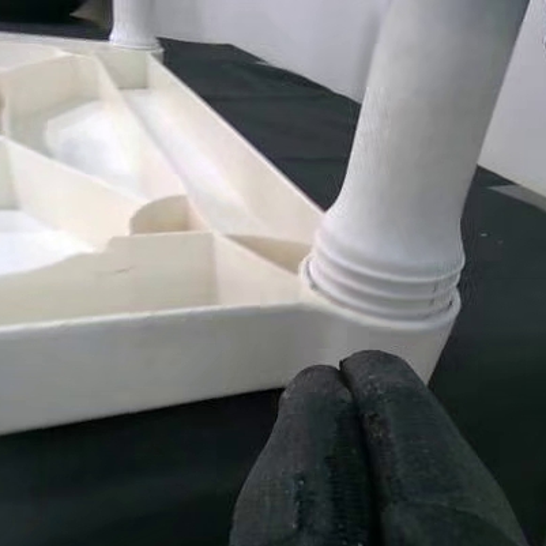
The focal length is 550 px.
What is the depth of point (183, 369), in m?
0.16
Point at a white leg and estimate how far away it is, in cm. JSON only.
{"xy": [387, 259], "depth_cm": 15.8}
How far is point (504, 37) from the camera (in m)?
0.14
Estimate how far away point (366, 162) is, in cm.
15.4
